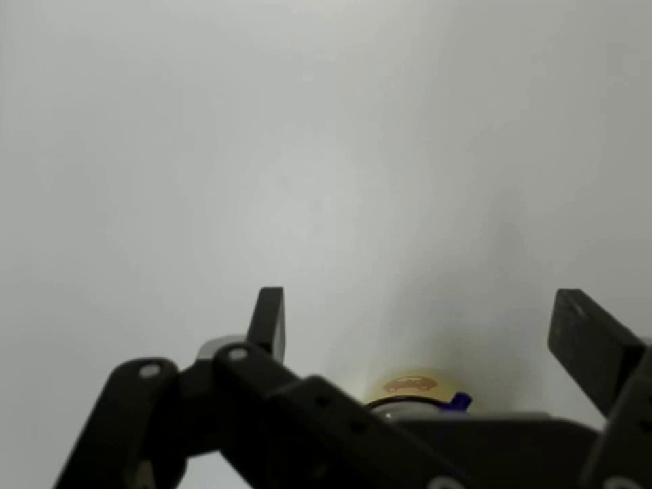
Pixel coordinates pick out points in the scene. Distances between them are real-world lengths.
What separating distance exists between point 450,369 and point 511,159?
5.37 inches

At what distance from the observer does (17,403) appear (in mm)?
392

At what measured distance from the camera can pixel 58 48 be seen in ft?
1.264

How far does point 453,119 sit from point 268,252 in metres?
0.150

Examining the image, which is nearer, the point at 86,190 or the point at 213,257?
the point at 213,257

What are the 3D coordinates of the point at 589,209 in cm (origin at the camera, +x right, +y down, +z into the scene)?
(15.7, -2.1, 29.8)

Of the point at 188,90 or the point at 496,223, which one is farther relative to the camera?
the point at 188,90

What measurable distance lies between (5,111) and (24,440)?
259mm

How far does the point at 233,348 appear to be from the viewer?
117 mm

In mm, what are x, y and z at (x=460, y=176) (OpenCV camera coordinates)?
(85, -43, 315)

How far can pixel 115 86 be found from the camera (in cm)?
37.3

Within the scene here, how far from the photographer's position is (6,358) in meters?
0.394

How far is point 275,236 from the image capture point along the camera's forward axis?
0.343 m

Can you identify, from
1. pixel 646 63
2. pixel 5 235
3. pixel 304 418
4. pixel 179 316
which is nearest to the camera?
pixel 304 418

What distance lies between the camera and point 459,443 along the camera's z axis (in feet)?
0.295

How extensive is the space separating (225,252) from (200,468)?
15.5cm

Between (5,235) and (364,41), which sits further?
(5,235)

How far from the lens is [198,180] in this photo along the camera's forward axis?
1.170 ft

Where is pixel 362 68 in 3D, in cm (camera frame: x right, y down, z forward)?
(2.4, -11.6, 33.1)

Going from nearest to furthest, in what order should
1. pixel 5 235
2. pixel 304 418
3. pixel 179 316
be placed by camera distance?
pixel 304 418 < pixel 179 316 < pixel 5 235

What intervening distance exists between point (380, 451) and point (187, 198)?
1.011 feet

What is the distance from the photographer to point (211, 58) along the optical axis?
1.166ft

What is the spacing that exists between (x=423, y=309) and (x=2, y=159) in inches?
13.57
